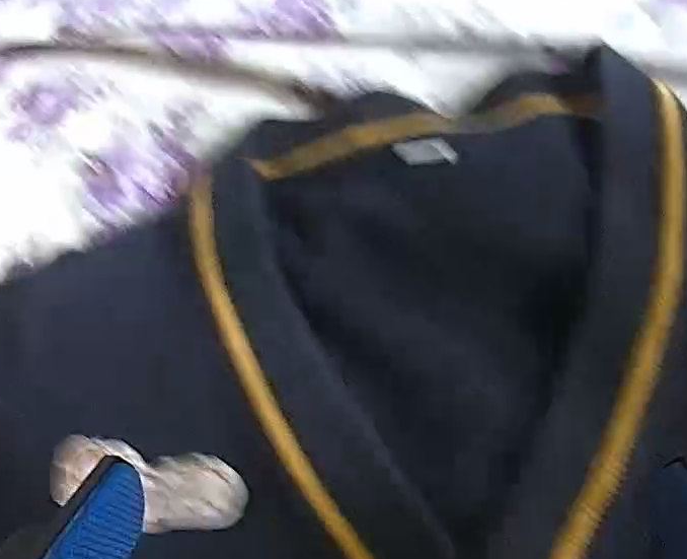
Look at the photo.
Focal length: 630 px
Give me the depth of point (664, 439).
5.4 inches.

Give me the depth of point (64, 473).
6.7 inches.

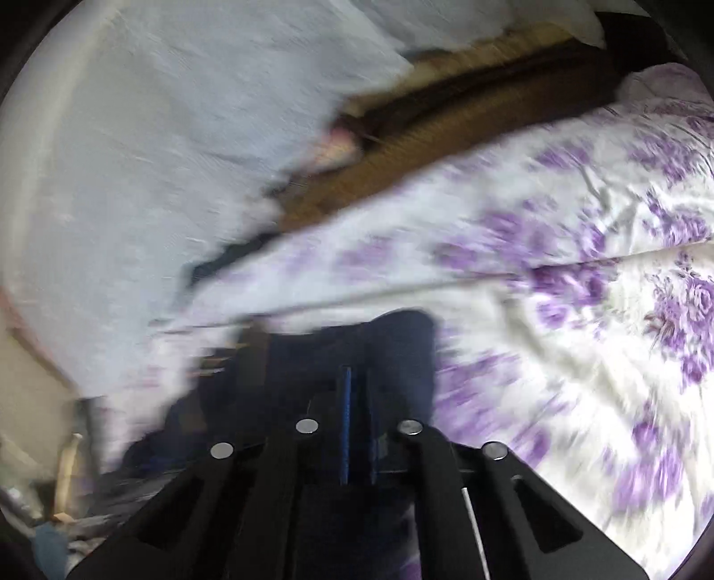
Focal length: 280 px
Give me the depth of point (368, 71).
11.0 inches.

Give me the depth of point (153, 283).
19.0 inches.

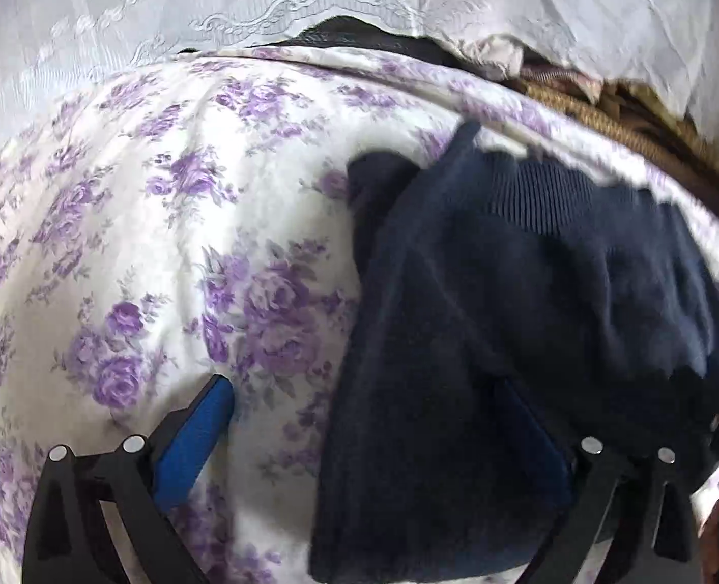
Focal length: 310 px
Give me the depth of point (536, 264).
5.2 inches.

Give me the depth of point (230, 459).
3.5 inches.

